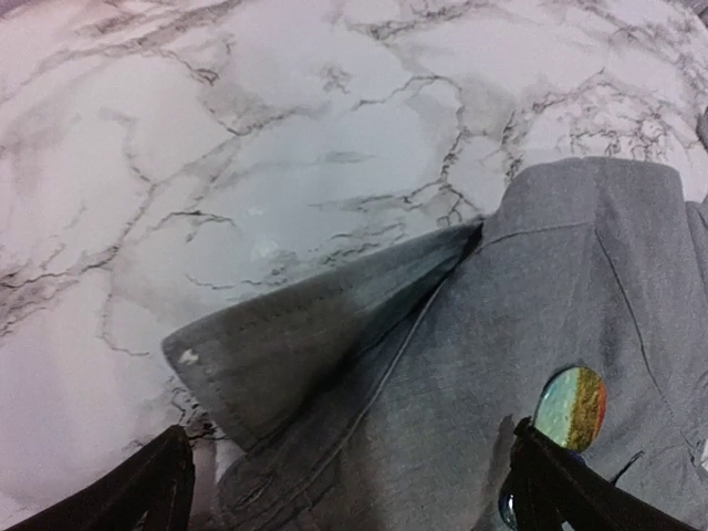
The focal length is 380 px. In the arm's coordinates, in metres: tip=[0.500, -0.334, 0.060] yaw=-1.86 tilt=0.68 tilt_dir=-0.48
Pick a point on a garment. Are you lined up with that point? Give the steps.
Garment: at (384, 398)
Going straight down, the gripper lands at: (336, 428)
Gap right in the picture ≈ 0.016 m
Gap up in the picture ≈ 0.011 m
Picture right, in the arm's axes = (cos(yaw), sin(yaw)) = (cos(-1.86), sin(-1.86)) = (-0.285, -0.958)
Picture up, in the arm's axes = (-sin(yaw), cos(yaw)) = (0.958, -0.285)
Move = gap right * picture right + gap up * picture up = 0.016 * (-0.285, -0.958) + 0.011 * (0.958, -0.285) = (0.006, -0.018) m
Target = tip + move = (0.500, -0.334) + (0.006, -0.018) = (0.506, -0.352) m
Distance to move = sqrt(0.006^2 + (-0.018)^2) = 0.019 m
Lined up (within 0.02 m)? 0.019 < 0.02, so yes
